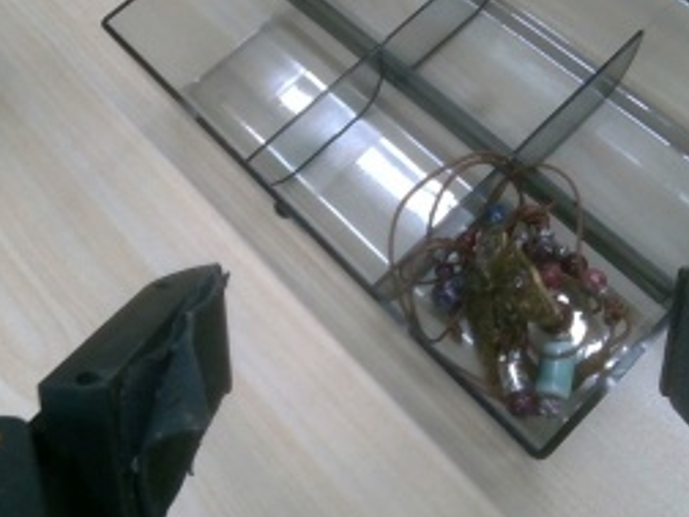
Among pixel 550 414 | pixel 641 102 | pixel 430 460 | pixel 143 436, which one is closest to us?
pixel 143 436

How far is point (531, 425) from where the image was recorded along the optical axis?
0.160 m

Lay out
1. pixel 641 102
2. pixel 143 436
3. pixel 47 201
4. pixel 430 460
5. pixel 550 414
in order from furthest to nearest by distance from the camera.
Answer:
pixel 47 201, pixel 641 102, pixel 430 460, pixel 550 414, pixel 143 436

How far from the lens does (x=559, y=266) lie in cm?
17.1

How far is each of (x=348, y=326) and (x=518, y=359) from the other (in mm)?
57

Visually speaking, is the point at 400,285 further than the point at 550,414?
Yes

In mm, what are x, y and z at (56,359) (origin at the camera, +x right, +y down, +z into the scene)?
(-97, 34, 210)

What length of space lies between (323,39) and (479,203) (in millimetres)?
97

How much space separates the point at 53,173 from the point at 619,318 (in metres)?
0.208

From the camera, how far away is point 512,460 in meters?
0.170

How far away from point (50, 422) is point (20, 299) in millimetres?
175

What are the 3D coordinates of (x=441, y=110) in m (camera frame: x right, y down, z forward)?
(0.035, -0.052, 0.208)

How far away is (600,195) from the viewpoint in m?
0.190

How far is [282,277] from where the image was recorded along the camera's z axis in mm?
203

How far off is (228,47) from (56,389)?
200 millimetres

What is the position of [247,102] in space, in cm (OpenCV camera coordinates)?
(-3.6, -5.9, 22.9)

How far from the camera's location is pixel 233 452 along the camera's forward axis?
0.187 m

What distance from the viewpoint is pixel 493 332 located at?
6.47 inches

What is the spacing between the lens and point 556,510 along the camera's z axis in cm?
16.4

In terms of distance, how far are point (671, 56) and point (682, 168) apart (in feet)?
0.144

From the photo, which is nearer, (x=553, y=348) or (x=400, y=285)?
(x=553, y=348)

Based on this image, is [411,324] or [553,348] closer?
[553,348]

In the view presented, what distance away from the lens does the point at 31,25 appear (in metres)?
0.263
